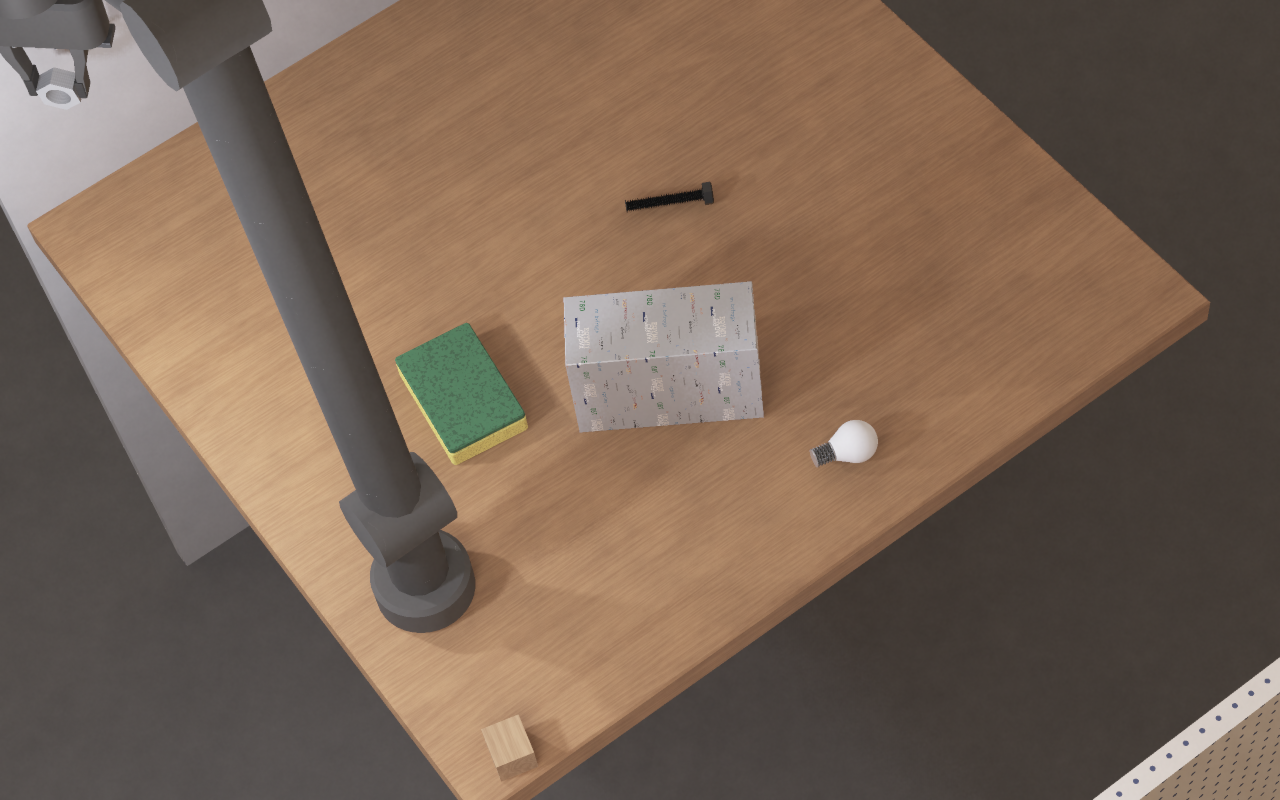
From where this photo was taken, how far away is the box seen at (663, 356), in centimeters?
202
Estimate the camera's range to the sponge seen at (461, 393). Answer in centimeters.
212
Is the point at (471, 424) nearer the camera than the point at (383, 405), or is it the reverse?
point at (383, 405)
